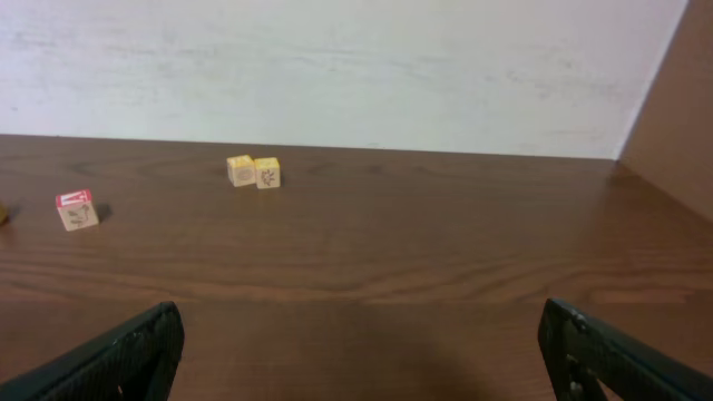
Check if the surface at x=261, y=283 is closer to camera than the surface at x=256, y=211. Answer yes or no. yes
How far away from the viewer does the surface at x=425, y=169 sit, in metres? 0.553 m
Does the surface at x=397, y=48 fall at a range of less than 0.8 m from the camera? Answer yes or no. yes
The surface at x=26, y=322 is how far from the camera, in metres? 0.280 m
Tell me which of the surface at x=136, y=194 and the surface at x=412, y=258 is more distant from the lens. the surface at x=136, y=194
